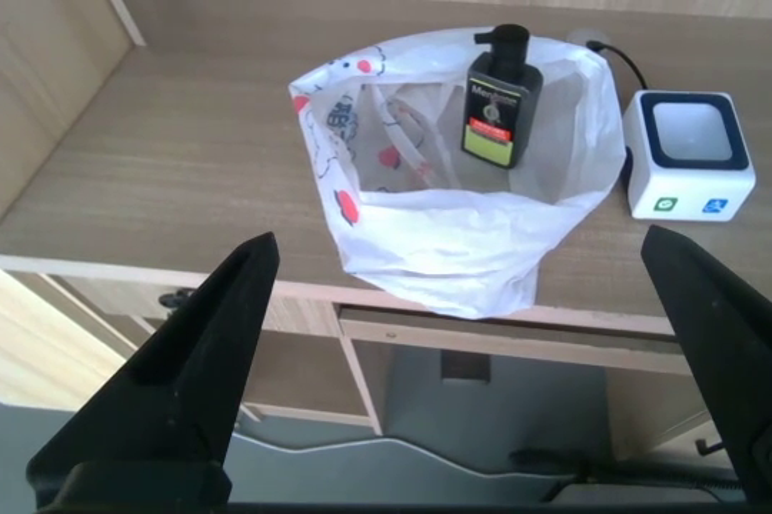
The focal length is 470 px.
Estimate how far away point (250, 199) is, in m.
0.470
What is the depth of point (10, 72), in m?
0.457
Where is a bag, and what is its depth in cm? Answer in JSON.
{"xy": [448, 223], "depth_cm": 34.0}
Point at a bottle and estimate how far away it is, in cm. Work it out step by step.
Location: (505, 80)
Endpoints: (466, 88), (536, 101)
Span in pixels = √((536 - 466)² + (101 - 88)²) = 71 px
Actual span ≈ 6.5 cm
Distance from the camera = focal length · actual span / span in pixels = 470 · 6.5 / 71 = 43.0 cm
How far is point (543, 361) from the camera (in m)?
1.127
